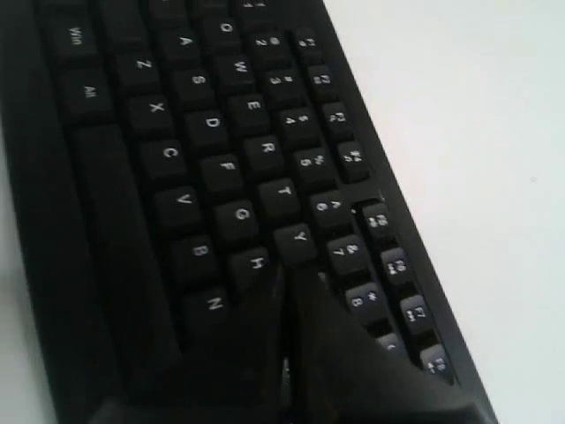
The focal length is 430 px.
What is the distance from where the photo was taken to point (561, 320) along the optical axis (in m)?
0.224

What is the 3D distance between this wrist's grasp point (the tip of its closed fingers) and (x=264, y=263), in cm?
4.1

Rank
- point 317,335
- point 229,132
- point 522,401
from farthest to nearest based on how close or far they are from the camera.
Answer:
point 522,401
point 229,132
point 317,335

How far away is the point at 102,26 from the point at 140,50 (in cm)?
1.7

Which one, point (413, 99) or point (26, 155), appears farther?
point (413, 99)

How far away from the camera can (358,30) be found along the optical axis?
0.242 meters

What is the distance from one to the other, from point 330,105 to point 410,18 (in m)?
0.108

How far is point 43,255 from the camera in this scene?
144 millimetres

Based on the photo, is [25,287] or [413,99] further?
[413,99]

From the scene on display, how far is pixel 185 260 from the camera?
151 mm

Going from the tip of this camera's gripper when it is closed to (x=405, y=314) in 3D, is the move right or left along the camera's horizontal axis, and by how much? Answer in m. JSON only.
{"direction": "right", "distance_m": 0.046}

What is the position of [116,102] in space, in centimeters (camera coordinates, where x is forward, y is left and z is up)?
(16.5, 6.2, 3.5)

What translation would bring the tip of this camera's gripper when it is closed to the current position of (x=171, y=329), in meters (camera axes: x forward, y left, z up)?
(0.023, 0.038, -0.010)

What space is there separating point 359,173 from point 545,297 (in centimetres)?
12.5

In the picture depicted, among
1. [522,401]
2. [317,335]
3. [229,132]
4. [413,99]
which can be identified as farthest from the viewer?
[413,99]

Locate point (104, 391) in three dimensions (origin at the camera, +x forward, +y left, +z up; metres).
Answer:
(0.134, 0.054, -0.060)

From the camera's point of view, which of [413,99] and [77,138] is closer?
[77,138]

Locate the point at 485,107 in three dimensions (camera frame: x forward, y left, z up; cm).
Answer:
(25.6, -11.8, 5.1)

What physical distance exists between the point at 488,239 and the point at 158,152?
169 mm

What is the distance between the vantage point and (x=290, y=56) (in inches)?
7.74

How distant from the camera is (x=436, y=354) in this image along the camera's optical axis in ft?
0.548

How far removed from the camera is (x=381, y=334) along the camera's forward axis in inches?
6.45

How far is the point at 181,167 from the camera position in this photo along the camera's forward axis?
0.531 feet

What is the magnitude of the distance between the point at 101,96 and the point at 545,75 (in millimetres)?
270

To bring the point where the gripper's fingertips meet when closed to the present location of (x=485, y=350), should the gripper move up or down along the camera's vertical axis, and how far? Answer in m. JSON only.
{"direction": "down", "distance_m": 0.038}

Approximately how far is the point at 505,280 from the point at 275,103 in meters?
0.145

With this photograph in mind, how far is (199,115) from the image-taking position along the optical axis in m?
0.171
